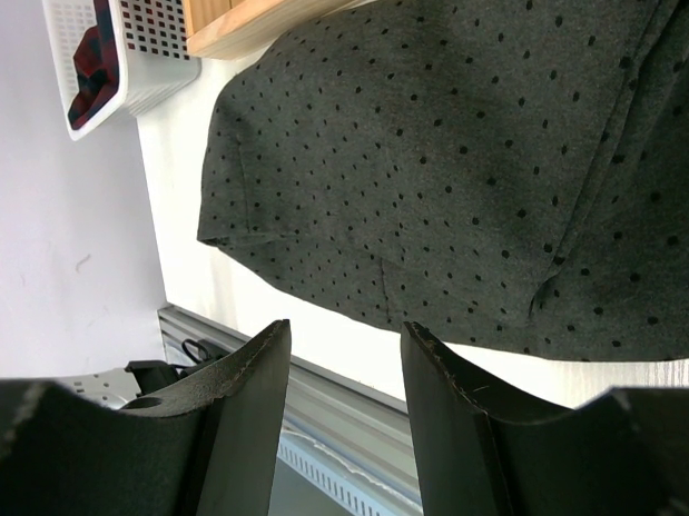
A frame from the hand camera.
<question>How far is the surface at <554, 244> from where the picture was taken, in cm? Number only.</question>
<answer>19.9</answer>
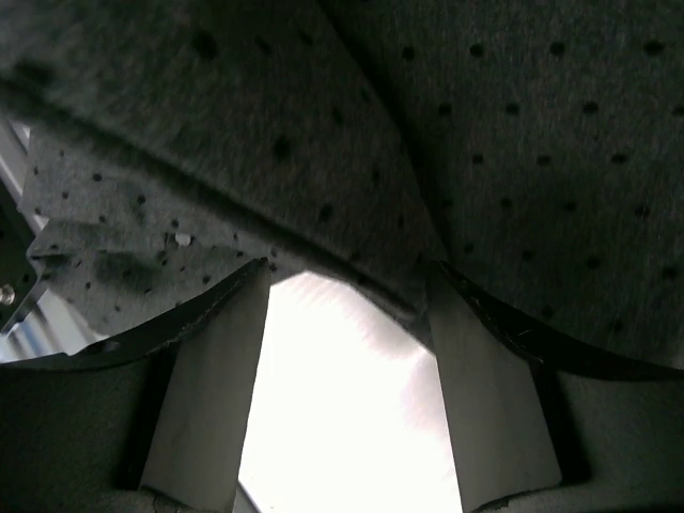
<question>How far is the surface at <576, 68> from where the picture was taken, in cm? Number only.</question>
<answer>13.3</answer>
